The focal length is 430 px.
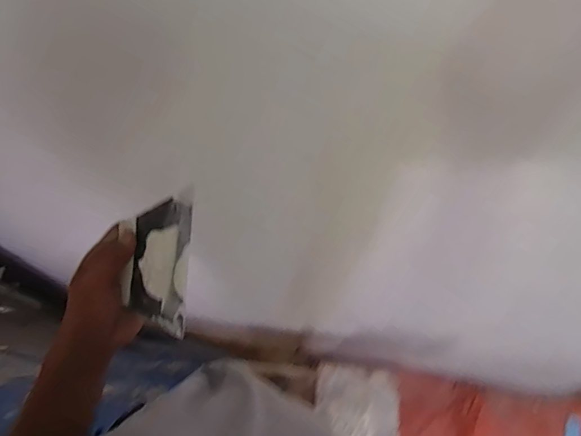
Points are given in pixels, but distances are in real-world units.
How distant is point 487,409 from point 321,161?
5.968 ft

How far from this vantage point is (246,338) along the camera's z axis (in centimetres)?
169.2

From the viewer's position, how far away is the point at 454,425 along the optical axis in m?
2.030

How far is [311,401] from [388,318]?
0.403 m

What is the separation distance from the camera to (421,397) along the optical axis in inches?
80.60

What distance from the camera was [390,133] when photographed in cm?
77.6

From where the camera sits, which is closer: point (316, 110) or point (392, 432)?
point (316, 110)

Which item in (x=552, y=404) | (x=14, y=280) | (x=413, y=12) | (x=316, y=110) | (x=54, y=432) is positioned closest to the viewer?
(x=54, y=432)

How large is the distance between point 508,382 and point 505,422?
16.67 inches

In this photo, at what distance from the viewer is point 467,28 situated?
2.085 ft

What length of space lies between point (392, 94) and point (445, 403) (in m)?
1.802

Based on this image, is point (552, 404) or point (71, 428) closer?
point (71, 428)

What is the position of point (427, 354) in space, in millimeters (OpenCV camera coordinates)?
(497, 497, 1570)

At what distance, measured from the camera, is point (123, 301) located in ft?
1.421

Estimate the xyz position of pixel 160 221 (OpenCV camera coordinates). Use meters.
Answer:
(-0.132, 0.004, 0.436)

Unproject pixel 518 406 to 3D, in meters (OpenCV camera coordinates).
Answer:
(1.062, 0.879, 2.011)

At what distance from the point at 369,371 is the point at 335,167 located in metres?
1.000

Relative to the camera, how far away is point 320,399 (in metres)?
1.509

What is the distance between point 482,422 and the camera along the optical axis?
201.7 cm

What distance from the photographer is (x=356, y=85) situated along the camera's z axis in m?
0.702

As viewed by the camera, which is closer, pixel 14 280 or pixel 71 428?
pixel 71 428

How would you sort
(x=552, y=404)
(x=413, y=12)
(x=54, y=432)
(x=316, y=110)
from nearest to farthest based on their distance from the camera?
(x=54, y=432), (x=413, y=12), (x=316, y=110), (x=552, y=404)

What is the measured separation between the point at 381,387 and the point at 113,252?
1297mm
